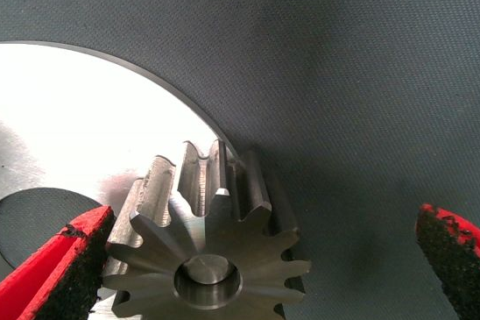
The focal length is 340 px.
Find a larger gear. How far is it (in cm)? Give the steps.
Pixel: (208, 270)
Opposite edges: (109, 242), (295, 242)
Apparent size = 295 - 109 = 186 px
Real size: about 4.2 cm
Distance = focal length * real size / apparent size = 340 * 4.2 / 186 = 7.7 cm
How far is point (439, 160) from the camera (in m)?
0.120
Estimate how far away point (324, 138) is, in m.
0.112
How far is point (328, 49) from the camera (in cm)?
10.2
